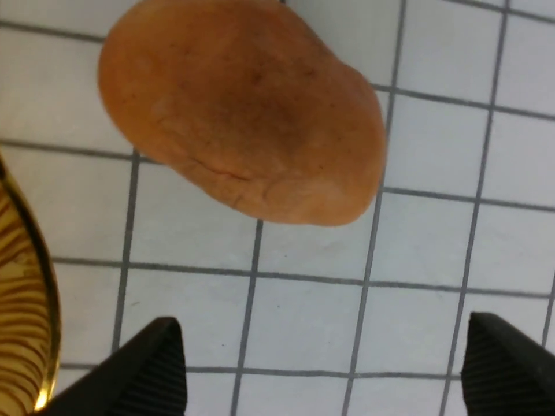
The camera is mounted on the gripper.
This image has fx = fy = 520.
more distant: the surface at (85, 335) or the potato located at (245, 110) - The surface at (85, 335)
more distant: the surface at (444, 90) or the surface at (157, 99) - The surface at (444, 90)
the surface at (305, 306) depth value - 210 mm
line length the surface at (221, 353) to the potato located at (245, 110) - 105 mm
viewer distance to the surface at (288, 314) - 209 mm
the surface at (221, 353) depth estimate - 205 mm
